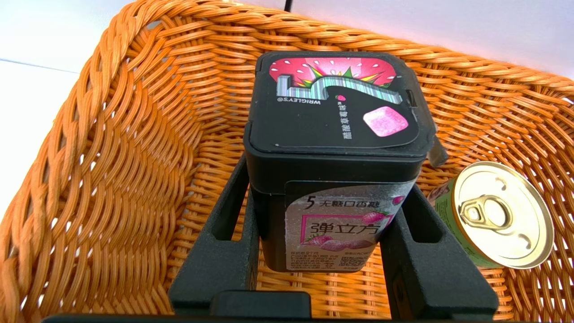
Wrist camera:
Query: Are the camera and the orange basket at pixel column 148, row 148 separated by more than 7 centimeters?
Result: yes
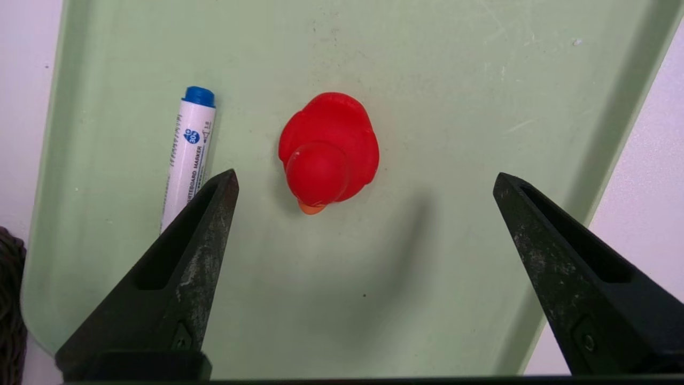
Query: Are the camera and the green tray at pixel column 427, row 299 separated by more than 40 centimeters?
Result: no
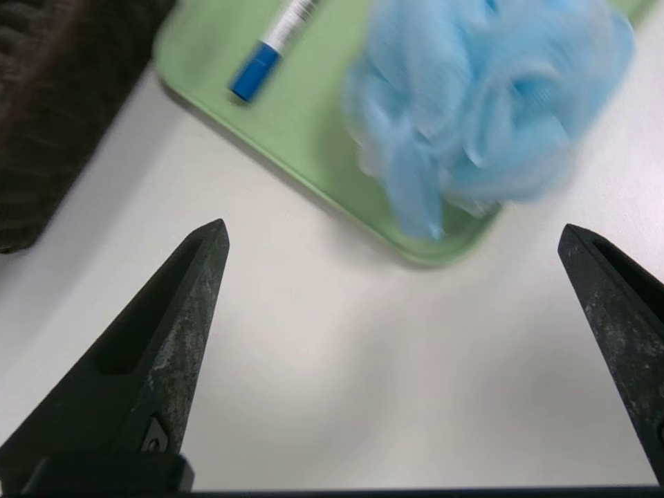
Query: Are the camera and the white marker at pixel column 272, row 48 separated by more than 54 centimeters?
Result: no
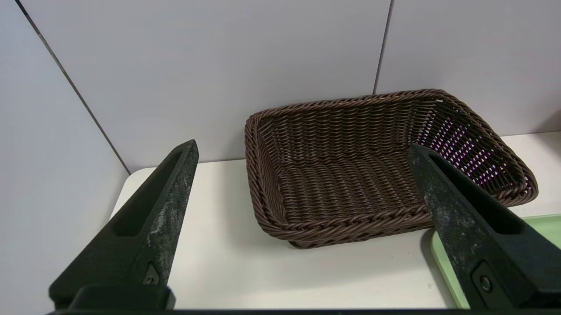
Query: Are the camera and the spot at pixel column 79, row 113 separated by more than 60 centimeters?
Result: no
